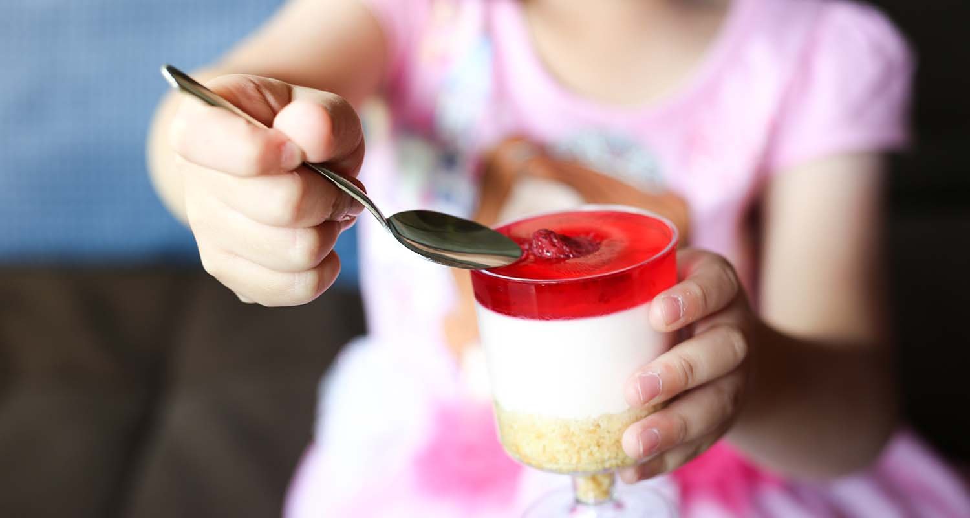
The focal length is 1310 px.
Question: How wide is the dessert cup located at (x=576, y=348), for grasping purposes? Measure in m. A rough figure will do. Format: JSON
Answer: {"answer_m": 0.06}

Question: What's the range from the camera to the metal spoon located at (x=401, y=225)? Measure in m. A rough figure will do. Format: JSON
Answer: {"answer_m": 0.41}

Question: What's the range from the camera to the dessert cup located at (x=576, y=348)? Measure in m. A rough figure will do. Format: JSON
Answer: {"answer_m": 0.41}

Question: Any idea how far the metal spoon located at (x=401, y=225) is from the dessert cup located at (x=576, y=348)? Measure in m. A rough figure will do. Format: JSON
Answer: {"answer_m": 0.07}

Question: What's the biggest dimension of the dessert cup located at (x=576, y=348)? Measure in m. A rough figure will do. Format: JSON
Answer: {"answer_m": 0.10}

